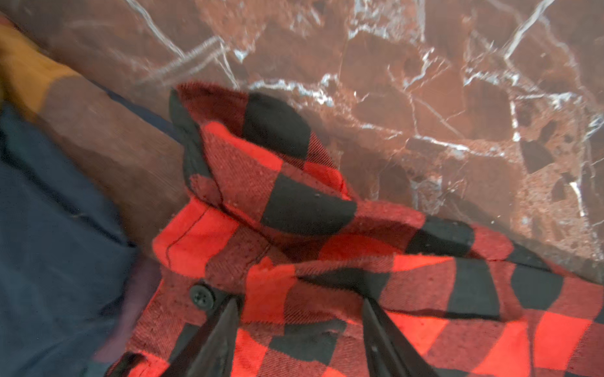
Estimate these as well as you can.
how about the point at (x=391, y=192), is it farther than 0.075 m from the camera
Yes

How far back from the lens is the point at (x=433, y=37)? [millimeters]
The depth is 154 mm.

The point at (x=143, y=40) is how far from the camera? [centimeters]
Somewhere near 13.0 cm.

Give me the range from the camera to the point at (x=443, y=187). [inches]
Roughly 6.2 in from the viewpoint.

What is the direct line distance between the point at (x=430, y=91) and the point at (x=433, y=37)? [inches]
Roughly 1.4 in in a straight line.

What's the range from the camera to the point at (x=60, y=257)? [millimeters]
That's 85 mm.

